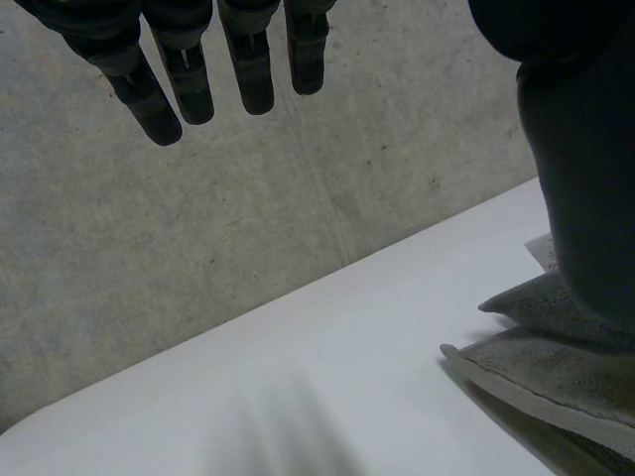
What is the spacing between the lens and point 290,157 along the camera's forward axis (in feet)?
2.093

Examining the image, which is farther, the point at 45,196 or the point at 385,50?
the point at 385,50

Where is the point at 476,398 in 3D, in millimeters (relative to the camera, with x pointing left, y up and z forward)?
(-119, -118, 292)

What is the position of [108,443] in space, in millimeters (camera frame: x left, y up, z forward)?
(218, -210, 400)

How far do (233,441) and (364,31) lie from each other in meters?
0.638

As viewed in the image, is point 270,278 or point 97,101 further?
point 270,278

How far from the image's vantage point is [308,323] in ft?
1.700

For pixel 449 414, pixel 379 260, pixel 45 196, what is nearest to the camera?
pixel 449 414

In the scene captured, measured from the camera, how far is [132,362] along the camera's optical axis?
590mm

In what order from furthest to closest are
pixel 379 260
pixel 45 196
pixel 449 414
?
1. pixel 379 260
2. pixel 45 196
3. pixel 449 414

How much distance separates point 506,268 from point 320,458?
333 mm

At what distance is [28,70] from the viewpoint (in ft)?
1.681

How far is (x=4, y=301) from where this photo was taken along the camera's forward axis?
53.3cm

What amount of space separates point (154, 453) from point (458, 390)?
0.917ft

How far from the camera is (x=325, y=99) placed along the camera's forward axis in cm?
64.7

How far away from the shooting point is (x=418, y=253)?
0.628 meters

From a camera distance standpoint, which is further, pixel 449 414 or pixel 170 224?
pixel 170 224

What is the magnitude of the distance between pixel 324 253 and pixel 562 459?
48.3 centimetres

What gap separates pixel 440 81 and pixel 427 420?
2.023 ft

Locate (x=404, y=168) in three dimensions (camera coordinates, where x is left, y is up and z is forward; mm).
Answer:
(-155, 133, 706)

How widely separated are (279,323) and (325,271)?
160mm

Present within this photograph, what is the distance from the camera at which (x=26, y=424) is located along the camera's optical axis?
52.4cm

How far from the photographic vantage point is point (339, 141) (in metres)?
0.662
